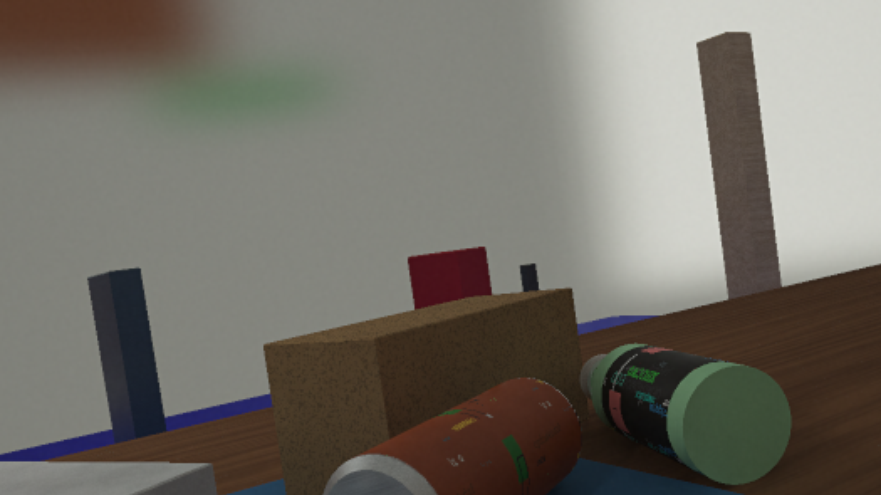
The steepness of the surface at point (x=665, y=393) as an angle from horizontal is 56 degrees.
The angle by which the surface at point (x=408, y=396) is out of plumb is 0 degrees.
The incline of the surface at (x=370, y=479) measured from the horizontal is 89 degrees.
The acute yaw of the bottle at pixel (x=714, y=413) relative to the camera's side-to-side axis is 79 degrees.
